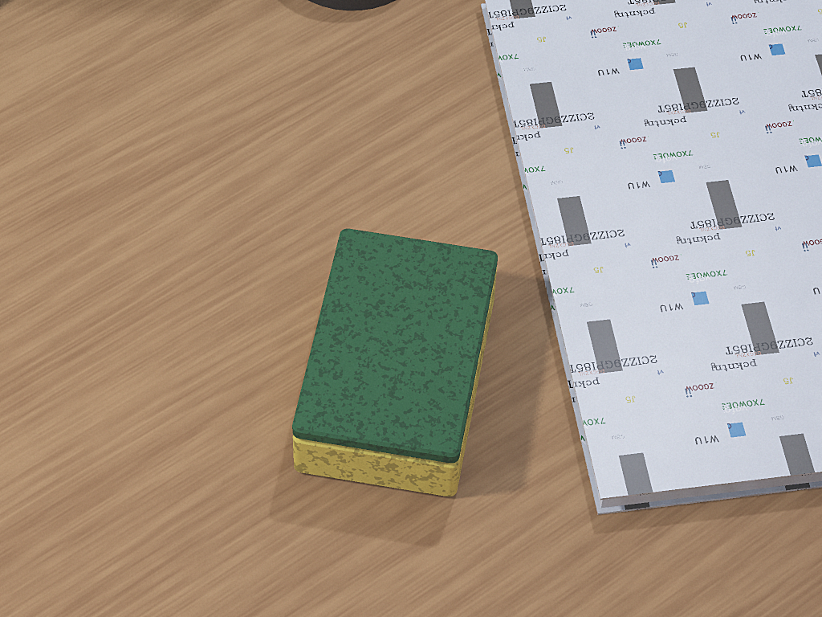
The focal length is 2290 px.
Straight-line distance, the sponge at pixel <395, 362> to the spot at pixel <659, 44>: 20 centimeters.
The camera is separated from the sponge at pixel <395, 362> by 81 centimeters.
Judging by eye, the spot at pixel <431, 380> is 80 centimeters from the camera.
The range from the camera to the spot at pixel <311, 198> is 89 centimeters.
The camera is separated from the spot at pixel <747, 83> by 91 centimeters.
The depth of the spot at pixel <673, 326> is 84 centimeters.
Relative to the camera, the spot at pixel <250, 614> sits at a depth of 78 centimeters.
The camera depth at the spot at pixel <659, 44> is 92 centimeters.
